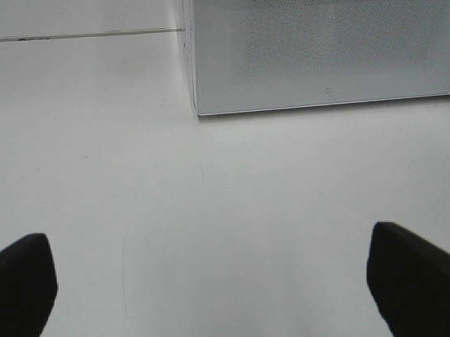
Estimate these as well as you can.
[INFO] the white box-shaped microwave oven forward distance from tips along the gripper's axis (centimeters): 39.3
[INFO] end effector line-up move for the white box-shaped microwave oven (centimeters; count left and down as positive): [-6.2, -3.9]
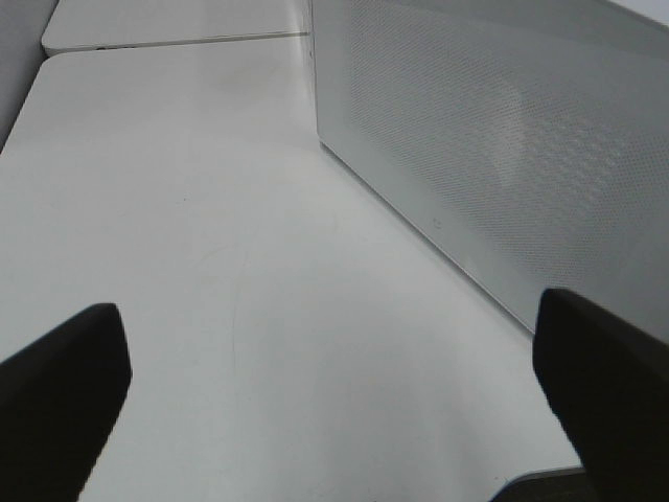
[INFO] the white box-shaped microwave oven forward distance from tips along the gripper's axis (centimeters): 21.8
[INFO] end effector line-up move for the white box-shaped microwave oven (centimeters; positive means left and down): [-10.9, -2.1]
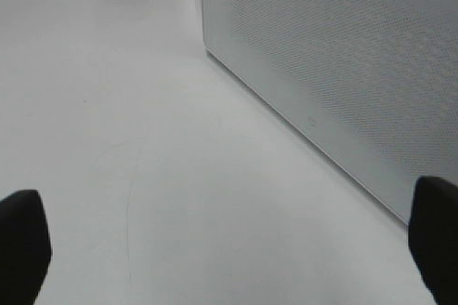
[INFO] the white box-shaped microwave oven forward distance from tips along the gripper's axis (centimeters): 21.0
[INFO] end effector line-up move for the white box-shaped microwave oven (centimeters; positive means left and down): [-10.4, -1.9]
